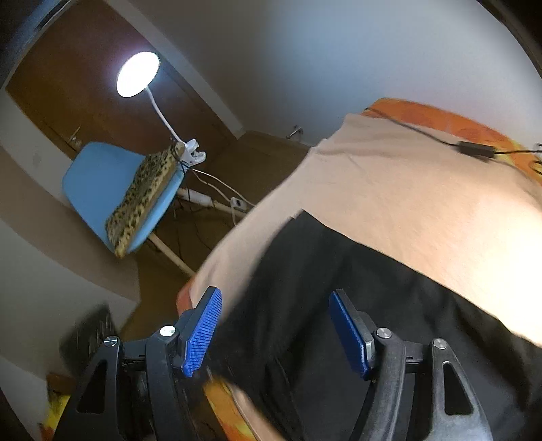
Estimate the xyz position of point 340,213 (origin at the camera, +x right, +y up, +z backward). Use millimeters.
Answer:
(90, 26, -268)

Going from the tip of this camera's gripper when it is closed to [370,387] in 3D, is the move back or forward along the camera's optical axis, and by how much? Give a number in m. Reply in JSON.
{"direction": "back", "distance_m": 0.080}

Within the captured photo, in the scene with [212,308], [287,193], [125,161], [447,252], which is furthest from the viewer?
[125,161]

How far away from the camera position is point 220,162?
4.426ft

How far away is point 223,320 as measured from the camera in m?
0.270

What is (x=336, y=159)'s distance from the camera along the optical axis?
12.68 inches

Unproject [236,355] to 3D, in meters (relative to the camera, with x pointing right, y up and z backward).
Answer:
(-0.046, -0.154, -0.228)

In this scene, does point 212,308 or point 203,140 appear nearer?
point 212,308

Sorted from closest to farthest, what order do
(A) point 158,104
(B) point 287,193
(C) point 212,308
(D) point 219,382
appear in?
(C) point 212,308
(D) point 219,382
(B) point 287,193
(A) point 158,104

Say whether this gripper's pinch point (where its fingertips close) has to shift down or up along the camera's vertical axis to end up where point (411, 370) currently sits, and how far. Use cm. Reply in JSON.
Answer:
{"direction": "down", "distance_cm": 2.0}

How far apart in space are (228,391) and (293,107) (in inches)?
35.27

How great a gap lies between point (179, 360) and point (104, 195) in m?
0.888

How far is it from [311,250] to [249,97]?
997 mm

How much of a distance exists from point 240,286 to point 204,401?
7.56 inches

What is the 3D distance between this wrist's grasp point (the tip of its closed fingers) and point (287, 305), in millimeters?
118

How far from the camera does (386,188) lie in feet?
0.813

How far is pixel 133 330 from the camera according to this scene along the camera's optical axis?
3.461ft

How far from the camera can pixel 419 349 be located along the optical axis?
6.2 centimetres

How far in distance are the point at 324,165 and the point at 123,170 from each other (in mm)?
813

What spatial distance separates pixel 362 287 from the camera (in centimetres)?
20.1

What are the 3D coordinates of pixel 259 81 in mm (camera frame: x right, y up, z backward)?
(-57, 645, -717)

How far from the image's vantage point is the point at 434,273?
0.545 feet

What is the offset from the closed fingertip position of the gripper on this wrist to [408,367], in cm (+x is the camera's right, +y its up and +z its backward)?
(5.3, -1.7, 7.3)

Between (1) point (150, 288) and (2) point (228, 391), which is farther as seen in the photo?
(1) point (150, 288)

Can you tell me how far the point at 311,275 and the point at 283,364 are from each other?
108 millimetres

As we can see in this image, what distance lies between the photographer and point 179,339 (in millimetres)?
70

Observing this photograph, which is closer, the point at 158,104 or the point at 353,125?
the point at 353,125
